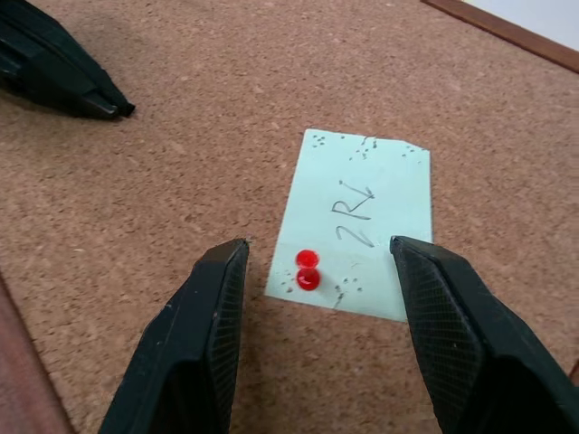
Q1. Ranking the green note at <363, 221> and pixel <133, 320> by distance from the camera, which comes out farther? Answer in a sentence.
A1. In this photo, of the green note at <363, 221> and pixel <133, 320>, the more distant one is the green note at <363, 221>.

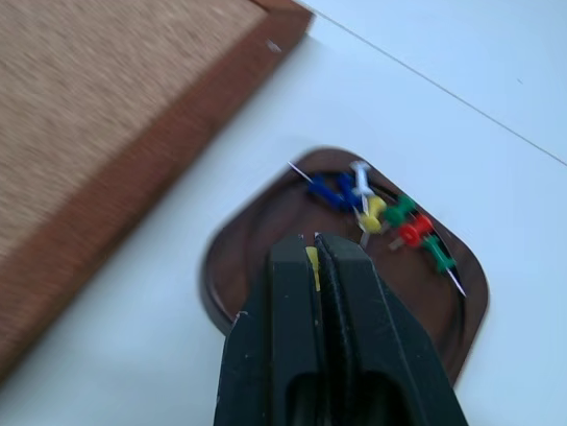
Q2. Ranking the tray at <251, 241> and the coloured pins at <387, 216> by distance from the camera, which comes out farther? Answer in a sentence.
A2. In this photo, of the tray at <251, 241> and the coloured pins at <387, 216>, the more distant one is the coloured pins.

